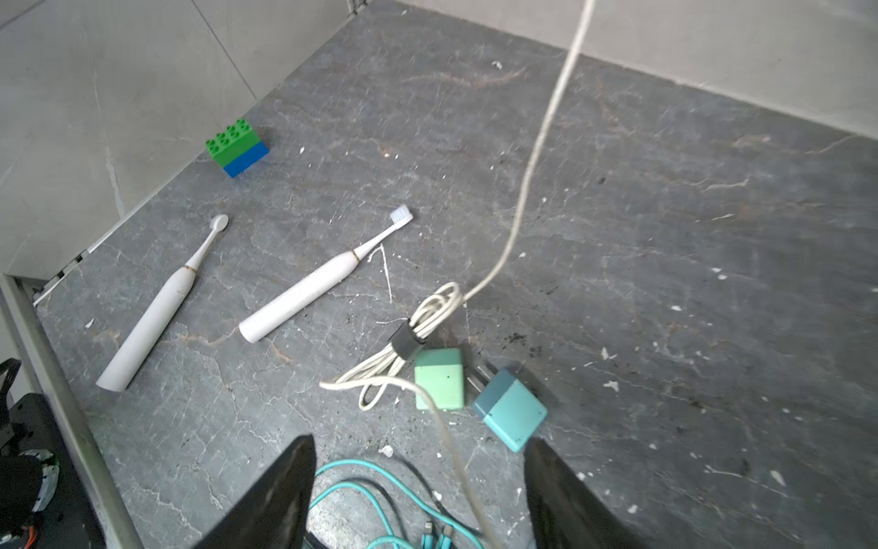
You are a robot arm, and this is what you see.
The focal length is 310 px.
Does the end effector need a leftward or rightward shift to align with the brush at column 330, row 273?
Left.
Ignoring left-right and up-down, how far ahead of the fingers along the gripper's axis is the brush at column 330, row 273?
225mm.
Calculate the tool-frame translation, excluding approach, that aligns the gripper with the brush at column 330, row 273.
99mm to the left / 54mm down.
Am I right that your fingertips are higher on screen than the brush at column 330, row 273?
No.
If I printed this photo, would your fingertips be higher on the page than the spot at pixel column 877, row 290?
No.
